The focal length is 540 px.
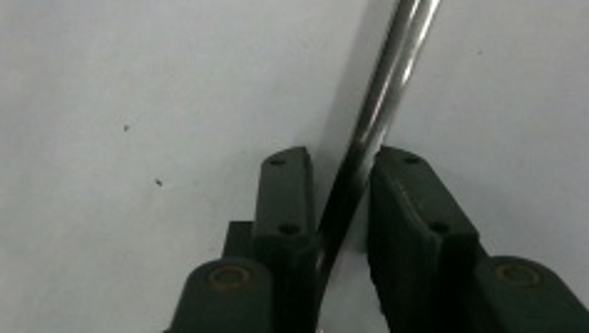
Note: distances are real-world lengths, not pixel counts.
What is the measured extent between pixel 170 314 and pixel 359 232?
4.6 cm

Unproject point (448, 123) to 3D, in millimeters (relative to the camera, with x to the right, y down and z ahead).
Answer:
(30, -9, 105)

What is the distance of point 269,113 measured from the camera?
0.345 ft

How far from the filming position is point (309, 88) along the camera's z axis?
0.342 feet

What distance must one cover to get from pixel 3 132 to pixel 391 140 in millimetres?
77

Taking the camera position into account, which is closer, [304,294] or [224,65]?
[304,294]

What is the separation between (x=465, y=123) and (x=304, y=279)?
5.3 cm

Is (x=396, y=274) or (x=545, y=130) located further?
(x=545, y=130)

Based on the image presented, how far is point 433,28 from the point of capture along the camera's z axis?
102 mm

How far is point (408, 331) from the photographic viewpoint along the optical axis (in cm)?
7.5

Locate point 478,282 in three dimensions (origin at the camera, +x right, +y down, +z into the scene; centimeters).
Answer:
(2.3, 1.4, 6.8)

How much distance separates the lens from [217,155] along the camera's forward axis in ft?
0.351

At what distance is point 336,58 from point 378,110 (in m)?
0.013

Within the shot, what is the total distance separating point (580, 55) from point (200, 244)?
83 mm

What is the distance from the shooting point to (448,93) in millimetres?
104

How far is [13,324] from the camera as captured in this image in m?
0.115

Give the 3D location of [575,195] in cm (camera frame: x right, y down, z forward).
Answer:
(5.7, 0.6, 10.8)

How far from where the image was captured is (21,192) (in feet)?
0.357

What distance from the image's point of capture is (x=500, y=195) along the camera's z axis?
0.355 ft

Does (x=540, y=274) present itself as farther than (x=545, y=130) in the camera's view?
No
